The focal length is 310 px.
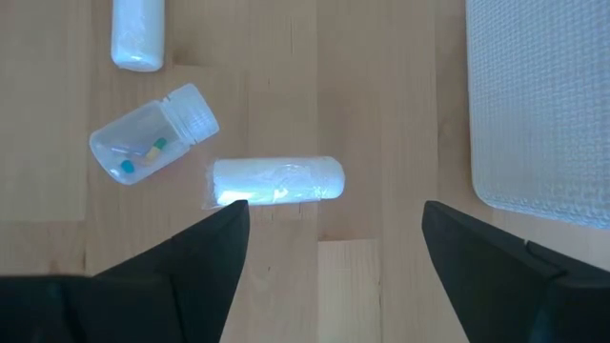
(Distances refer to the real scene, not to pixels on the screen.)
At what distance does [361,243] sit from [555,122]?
5.18 inches

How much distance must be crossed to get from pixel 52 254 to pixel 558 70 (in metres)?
0.298

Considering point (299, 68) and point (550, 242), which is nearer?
point (299, 68)

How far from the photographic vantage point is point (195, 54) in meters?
0.196

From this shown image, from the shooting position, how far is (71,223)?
17.4cm

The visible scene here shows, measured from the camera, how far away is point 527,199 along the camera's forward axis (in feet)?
0.601

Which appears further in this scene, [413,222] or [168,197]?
[413,222]

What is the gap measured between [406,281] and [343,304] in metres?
0.048

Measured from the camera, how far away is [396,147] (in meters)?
0.223

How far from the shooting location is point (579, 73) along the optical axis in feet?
0.514

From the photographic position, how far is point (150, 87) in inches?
7.43

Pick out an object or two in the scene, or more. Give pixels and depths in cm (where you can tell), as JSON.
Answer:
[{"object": "white wrapped tube", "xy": [277, 181], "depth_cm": 18.3}, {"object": "clear vial", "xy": [152, 133]}]

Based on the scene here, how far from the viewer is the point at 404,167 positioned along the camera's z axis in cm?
22.3

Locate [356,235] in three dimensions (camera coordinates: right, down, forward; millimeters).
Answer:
(35, 43, 211)

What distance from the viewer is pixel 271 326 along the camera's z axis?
0.637 feet

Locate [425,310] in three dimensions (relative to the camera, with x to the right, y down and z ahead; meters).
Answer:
(0.085, 0.097, 0.217)

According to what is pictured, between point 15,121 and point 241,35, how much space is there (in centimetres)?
13.8

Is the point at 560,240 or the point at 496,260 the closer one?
the point at 496,260
